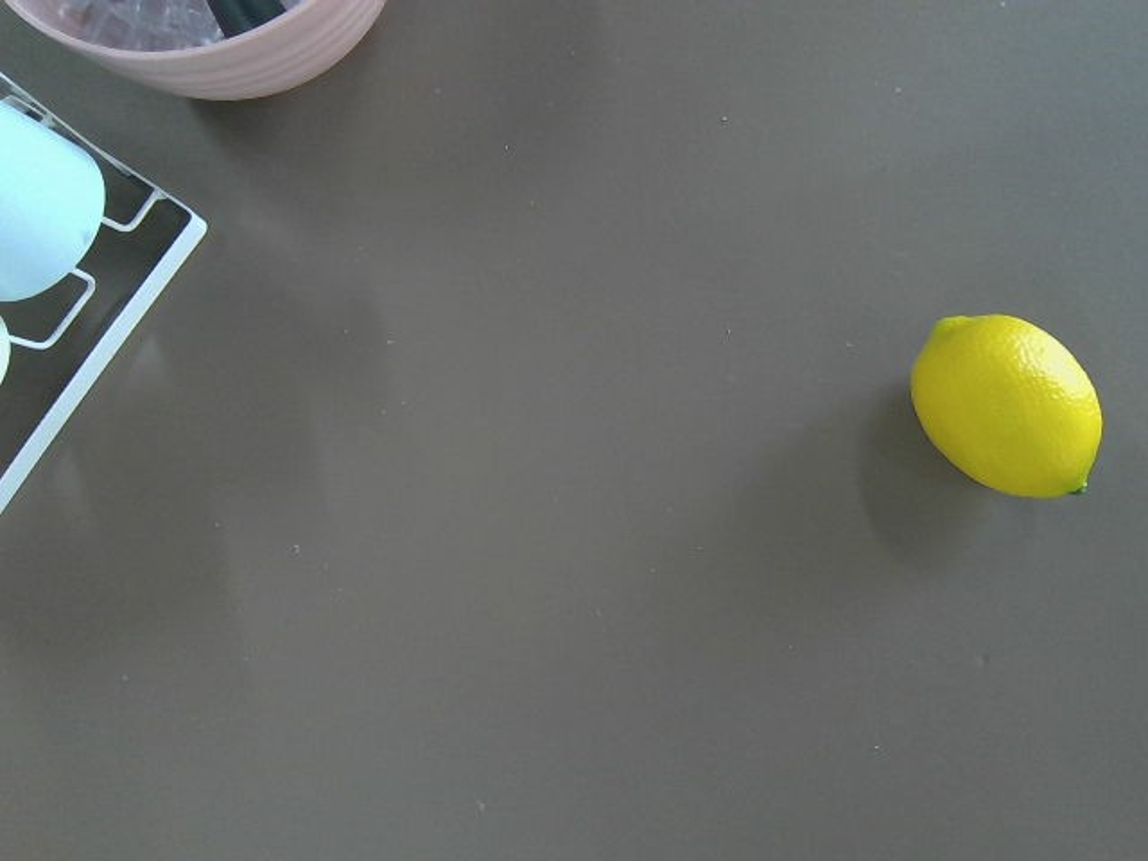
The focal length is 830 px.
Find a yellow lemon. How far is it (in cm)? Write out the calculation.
Position in the image: (1007, 404)
Edges: (974, 477), (1046, 333)
Size in the image = √((1046 − 974)² + (477 − 333)²) = 161 px
Actual size ≈ 6.8 cm
Depth = focal length × actual size / size in the image = 830 × 6.8 / 161 = 35.1 cm
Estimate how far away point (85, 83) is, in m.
0.451
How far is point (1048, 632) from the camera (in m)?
0.384
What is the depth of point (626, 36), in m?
0.438
